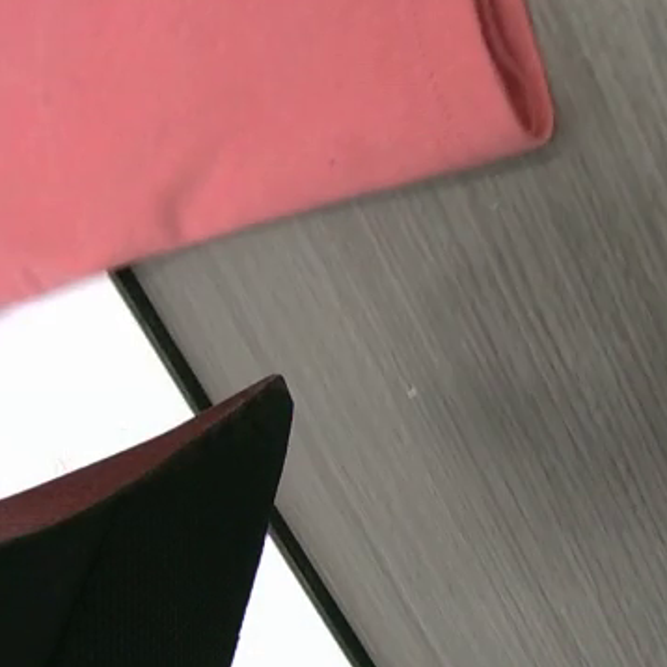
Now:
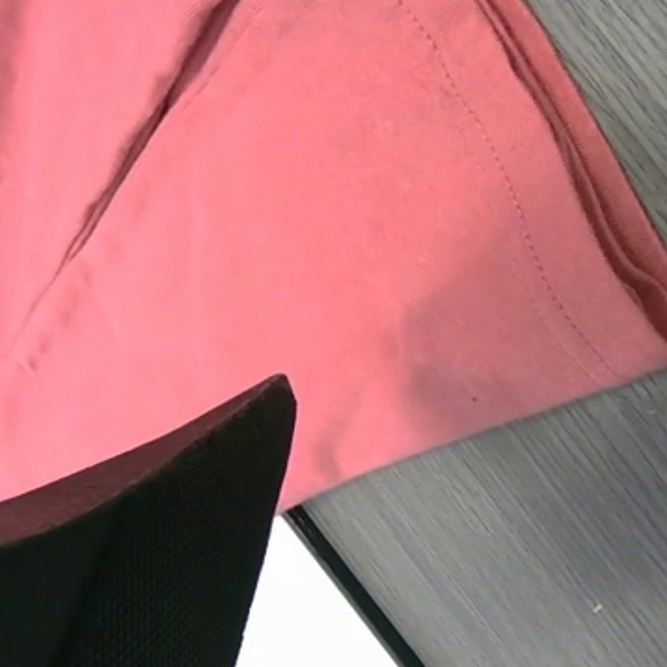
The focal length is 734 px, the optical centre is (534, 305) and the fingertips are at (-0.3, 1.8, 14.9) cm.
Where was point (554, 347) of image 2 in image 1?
[418, 115]
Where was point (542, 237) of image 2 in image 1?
[426, 6]
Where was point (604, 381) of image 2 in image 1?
[459, 158]
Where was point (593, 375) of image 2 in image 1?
[450, 151]
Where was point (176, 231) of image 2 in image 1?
out of view
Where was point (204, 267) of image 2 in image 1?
out of view
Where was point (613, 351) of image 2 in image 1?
[472, 128]
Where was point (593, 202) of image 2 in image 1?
out of view
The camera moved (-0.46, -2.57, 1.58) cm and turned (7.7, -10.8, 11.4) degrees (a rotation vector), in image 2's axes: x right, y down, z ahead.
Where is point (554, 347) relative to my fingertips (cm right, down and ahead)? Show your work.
Same point in image 1: (418, 115)
Lens distortion: small
With the camera's turn undone = (418, 115) rotated by (-7.7, 10.8, -11.4) degrees = (533, 231)
Parallax in y = 231 - 347 = -116 px
Pixels from centre = 231 - 305 = -74 px
Depth = (focal length × move down - pixels from centre × move ahead) / parallax = (734 × (-2.57) - (-74) × 1.58) / (-116) = (-1886.38 - (-116.92)) / (-116) = -1769.46 / (-116) = 15.3 cm
Right of the camera = (x - centre x) × depth / focal length = (554 - 534) × 15.3 / 734 = 0.4 cm
Down from the camera = (y - centre y) × depth / focal length = (347 - 305) × 15.3 / 734 = 0.9 cm
Offset = (right, down, depth) - fingertips = (0.4, 0.9, 15.3) - (-0.3, 1.8, 14.9) = (0.7, -0.9, 0.4) cm
Would closing now pinch that exact spot? maybe
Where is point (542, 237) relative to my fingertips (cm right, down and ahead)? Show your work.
Same point in image 1: (426, 6)
Lens distortion: small
With the camera's turn undone = (426, 6) rotated by (-7.7, 10.8, -11.4) degrees = (522, 131)
Parallax in y = 131 - 237 = -106 px
Pixels from centre = 131 - 305 = -174 px
Depth = (focal length × move down - pixels from centre × move ahead) / parallax = (734 × (-2.57) - (-174) × 1.58) / (-106) = (-1886.38 - (-274.92)) / (-106) = -1611.46 / (-106) = 15.2 cm
Right of the camera = (x - centre x) × depth / focal length = (542 - 534) × 15.2 / 734 = 0.2 cm
Down from the camera = (y - centre y) × depth / focal length = (237 - 305) × 15.2 / 734 = -1.4 cm
Offset = (right, down, depth) - fingertips = (0.2, -1.4, 15.2) - (-0.3, 1.8, 14.9) = (0.5, -3.2, 0.3) cm
Would closing now pinch that exact spot? no
